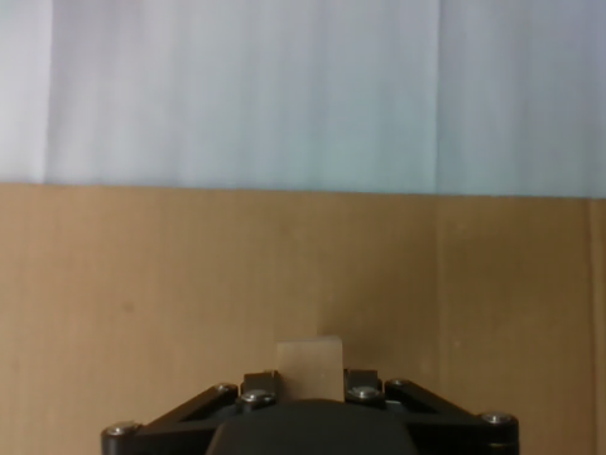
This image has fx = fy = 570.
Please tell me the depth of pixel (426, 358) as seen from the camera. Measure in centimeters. From the viewpoint of this photo, pixel (426, 358) is 30.5cm away.
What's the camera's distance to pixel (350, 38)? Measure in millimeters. From the lens, pixel (350, 38) is about 327mm away.
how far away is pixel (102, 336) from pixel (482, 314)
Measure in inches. The distance of pixel (482, 314) from pixel (102, 336) is about 8.0in.
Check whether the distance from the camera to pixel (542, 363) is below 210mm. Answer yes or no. no
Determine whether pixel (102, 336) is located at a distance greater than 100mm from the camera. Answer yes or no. yes
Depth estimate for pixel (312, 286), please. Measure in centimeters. Pixel (312, 286) is at a depth of 30.8cm.
